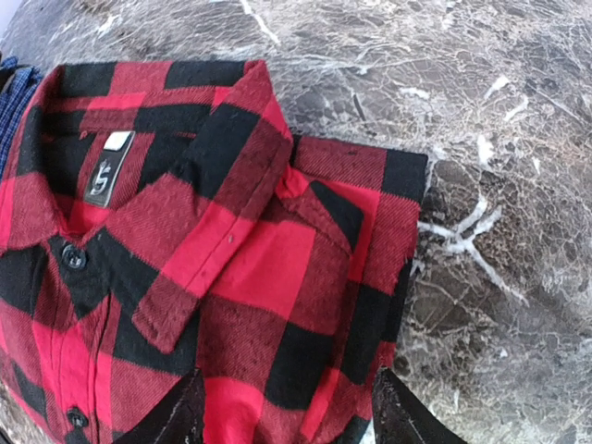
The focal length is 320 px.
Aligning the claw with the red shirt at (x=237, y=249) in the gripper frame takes 0.020 m left and 0.026 m up.
